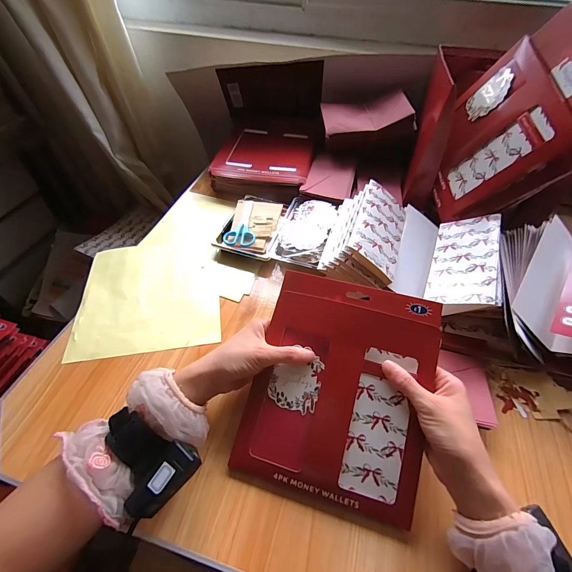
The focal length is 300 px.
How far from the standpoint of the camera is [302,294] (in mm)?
383

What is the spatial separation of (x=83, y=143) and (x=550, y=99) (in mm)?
1174

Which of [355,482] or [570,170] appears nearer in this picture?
[355,482]

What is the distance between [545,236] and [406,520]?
1.376ft

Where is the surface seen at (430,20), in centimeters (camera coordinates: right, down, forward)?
(30.1, -55.4, 62.6)

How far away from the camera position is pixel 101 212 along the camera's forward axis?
1.10 metres

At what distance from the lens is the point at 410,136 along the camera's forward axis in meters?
0.63

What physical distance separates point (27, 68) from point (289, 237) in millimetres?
908

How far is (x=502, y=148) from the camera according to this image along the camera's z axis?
44.6cm

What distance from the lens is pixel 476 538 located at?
0.26 metres

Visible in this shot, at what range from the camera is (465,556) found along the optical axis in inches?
10.73

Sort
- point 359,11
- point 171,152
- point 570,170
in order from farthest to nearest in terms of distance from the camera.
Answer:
1. point 171,152
2. point 359,11
3. point 570,170

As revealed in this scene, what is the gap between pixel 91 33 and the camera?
2.223 feet

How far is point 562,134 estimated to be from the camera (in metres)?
0.38

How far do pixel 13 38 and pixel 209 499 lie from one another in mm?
1147

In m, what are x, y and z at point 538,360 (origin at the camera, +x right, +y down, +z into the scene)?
(0.340, 0.100, 0.408)

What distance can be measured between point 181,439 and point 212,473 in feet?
0.21

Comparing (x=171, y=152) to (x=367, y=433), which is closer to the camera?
(x=367, y=433)

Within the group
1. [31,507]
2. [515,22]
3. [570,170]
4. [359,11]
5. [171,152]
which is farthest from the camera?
[171,152]

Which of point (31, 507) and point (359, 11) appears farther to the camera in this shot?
point (359, 11)

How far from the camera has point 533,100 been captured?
426 millimetres

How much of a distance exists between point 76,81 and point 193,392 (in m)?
0.80

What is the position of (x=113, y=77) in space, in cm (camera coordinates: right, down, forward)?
(-42.7, -51.6, 74.7)
